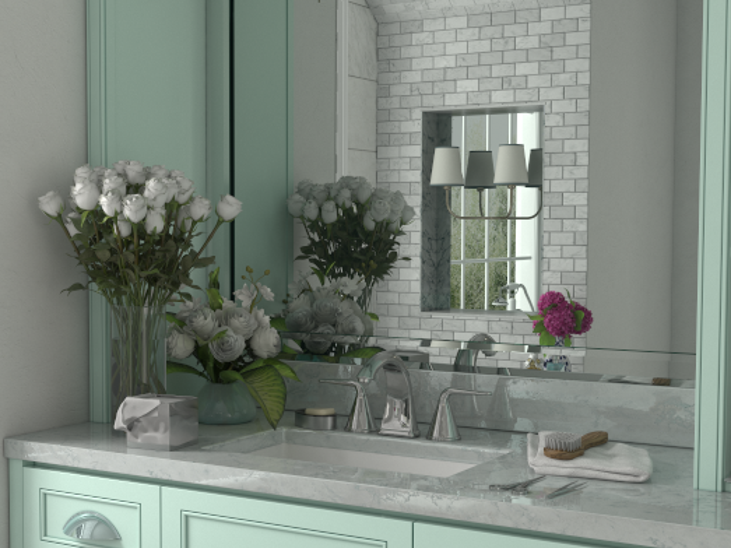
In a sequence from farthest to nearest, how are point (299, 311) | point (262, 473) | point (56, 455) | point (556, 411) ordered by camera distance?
point (299, 311) → point (556, 411) → point (56, 455) → point (262, 473)

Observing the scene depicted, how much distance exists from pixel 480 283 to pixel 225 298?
2.07 feet

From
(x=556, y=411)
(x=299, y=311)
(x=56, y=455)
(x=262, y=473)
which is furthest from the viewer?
(x=299, y=311)

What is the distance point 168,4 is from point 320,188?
0.62 meters

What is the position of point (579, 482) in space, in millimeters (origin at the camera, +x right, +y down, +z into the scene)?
(409, 401, 2389)

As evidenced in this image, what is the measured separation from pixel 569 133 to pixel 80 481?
1.37m

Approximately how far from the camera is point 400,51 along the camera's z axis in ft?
10.2

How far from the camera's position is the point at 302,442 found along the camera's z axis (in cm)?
300

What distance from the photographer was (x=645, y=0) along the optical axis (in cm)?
280

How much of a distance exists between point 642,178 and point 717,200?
0.52 metres

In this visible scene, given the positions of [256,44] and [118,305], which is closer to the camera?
[118,305]

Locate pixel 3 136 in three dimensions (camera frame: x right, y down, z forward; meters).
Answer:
(-0.83, -0.31, 2.80)

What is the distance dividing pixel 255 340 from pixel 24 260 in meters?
0.59

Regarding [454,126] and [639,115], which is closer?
[639,115]

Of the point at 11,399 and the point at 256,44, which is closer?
the point at 11,399

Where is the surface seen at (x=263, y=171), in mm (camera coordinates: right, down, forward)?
(-274, -275, 3311)

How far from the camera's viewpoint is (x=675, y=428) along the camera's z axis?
2783 mm

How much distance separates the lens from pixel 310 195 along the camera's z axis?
3.24 meters

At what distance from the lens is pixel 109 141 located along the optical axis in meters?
3.03

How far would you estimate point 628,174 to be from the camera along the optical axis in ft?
9.29

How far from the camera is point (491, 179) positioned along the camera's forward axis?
2.99 meters

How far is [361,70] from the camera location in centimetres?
316

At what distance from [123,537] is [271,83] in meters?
1.28
